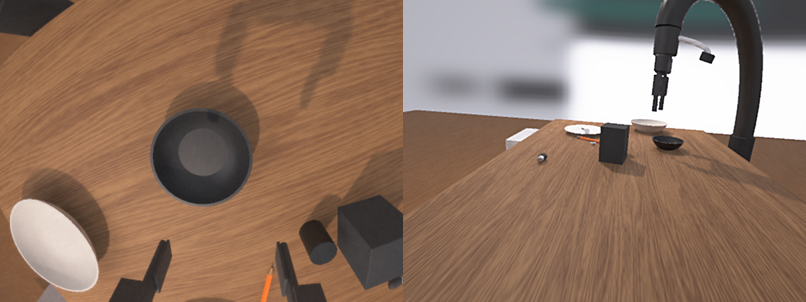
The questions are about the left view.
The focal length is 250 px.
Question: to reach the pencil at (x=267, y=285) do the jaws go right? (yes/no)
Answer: Yes.

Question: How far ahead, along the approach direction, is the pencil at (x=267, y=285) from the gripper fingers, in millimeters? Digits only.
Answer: 113

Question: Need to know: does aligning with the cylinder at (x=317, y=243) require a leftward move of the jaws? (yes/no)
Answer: No.

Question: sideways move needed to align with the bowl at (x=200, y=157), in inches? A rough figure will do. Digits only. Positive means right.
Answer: -1

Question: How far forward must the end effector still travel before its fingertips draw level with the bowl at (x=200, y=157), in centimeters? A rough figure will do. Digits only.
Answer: 11

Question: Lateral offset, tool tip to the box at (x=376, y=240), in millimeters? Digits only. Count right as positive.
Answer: 154

